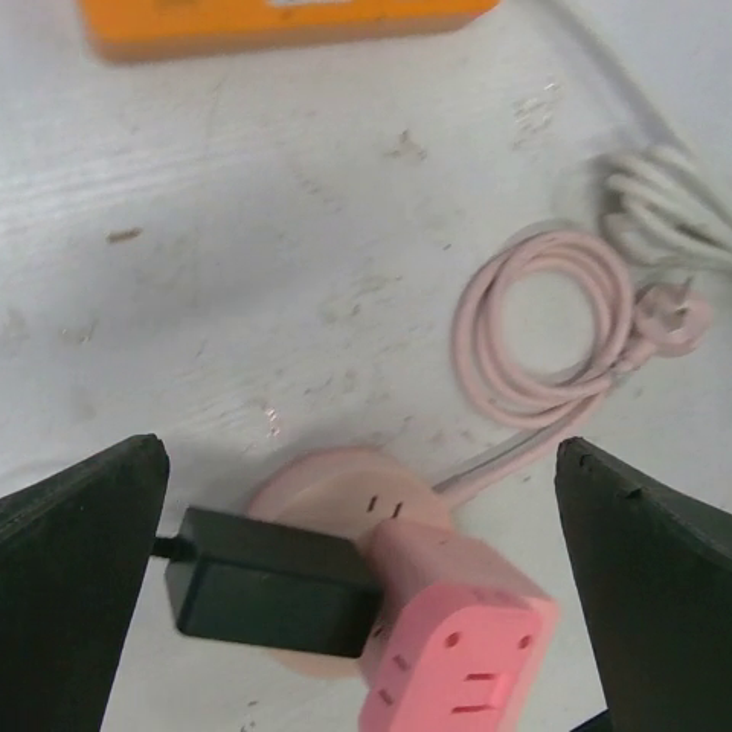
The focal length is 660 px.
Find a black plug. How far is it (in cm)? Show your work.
Position in the image: (273, 587)
Endpoints: (253, 643), (277, 525)
Size in pixels = sqrt((277 - 253)^2 + (643 - 525)^2) = 120 px
Physical size ≈ 4.4 cm
Distance = focal length * physical size / size in pixels = 660 * 4.4 / 120 = 24.2 cm
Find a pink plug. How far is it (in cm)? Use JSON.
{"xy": [458, 641], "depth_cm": 21.1}
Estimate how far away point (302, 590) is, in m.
0.23
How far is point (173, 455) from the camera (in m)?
0.28
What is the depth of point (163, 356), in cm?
27.0
